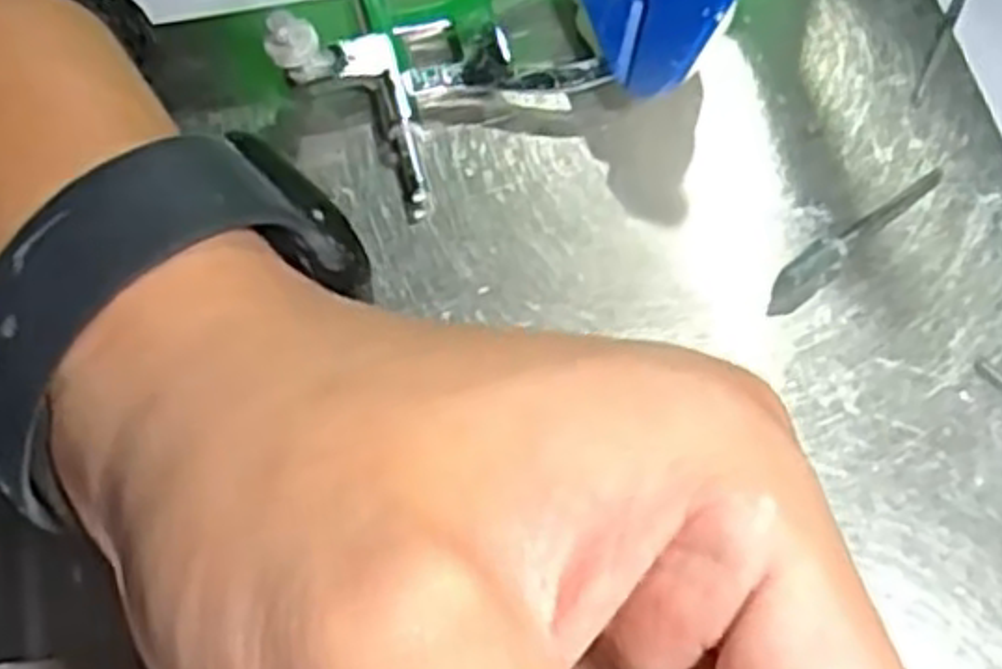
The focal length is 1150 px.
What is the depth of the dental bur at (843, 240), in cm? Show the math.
Edges: (769, 316), (938, 167)
Real span: about 5.0 cm
Apparent span = sqrt((938 - 769)^2 + (316 - 167)^2) = 225 px
Depth = focal length * real span / apparent span = 1150 * 5.0 / 225 = 25.6 cm
